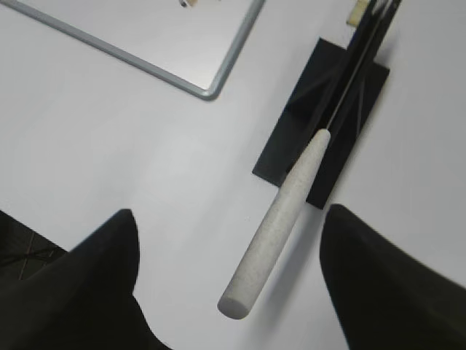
- What's the real length of the handle at (237,302), longest dimension in centimetres? Tell me briefly.
- Probably 13.0 centimeters.
- What's the actual width across the handle at (237,302) in centimetres? Tell me briefly.
- Roughly 1.8 centimeters.
- What's the range from the camera to the handle at (237,302) in centimetres? Tell me briefly.
- 21.0 centimeters from the camera.
